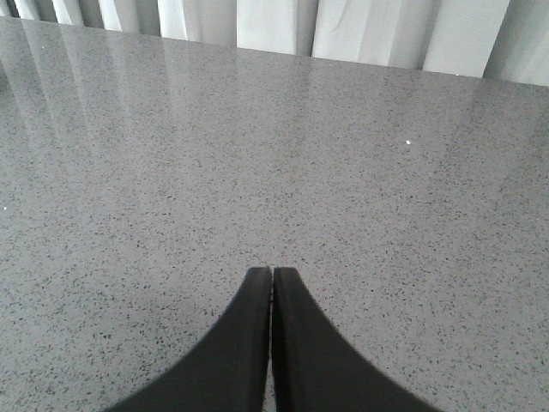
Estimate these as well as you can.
What's the distance from my viewpoint to pixel (278, 157), in cm? 51.3
Tell me which of pixel (143, 300) and pixel (99, 73) is more distant from the lens. pixel (99, 73)
Pixel (258, 152): less than 110 centimeters from camera? Write 1 for yes and 0 for no. 1
Tell which is farther away: pixel (83, 195) or pixel (370, 133). pixel (370, 133)
Depth reading at pixel (42, 329), in cm? 34.1
Work out how far pixel (143, 300) is from pixel (99, 73). Report lengths in cm. 41.7
